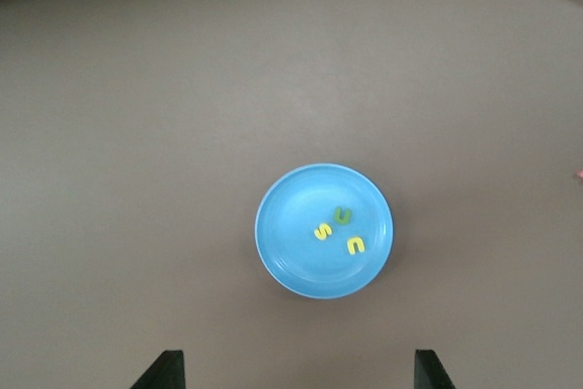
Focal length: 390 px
Along the approach axis, how far is the blue plate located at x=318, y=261 ahead of the jaws? Tell me briefly.
About 16.3 inches, forward only.

